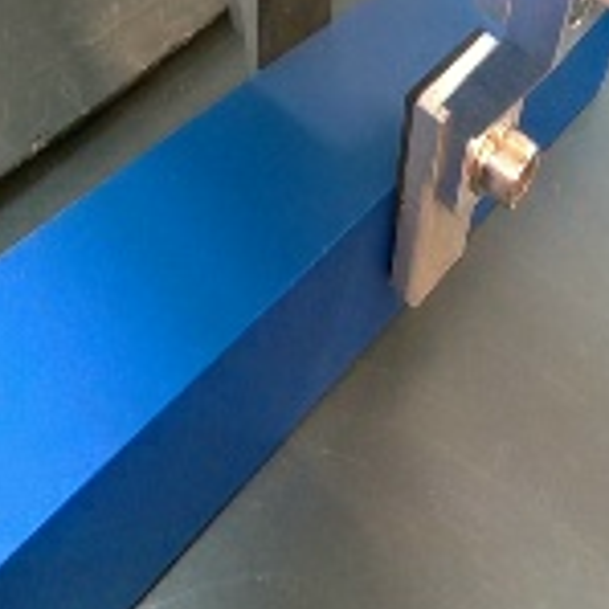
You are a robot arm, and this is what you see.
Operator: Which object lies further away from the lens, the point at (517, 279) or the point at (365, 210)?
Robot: point at (517, 279)
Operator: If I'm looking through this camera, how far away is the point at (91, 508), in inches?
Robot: 4.1
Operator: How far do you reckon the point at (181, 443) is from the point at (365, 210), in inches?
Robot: 2.0
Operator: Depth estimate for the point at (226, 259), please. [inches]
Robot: 4.9
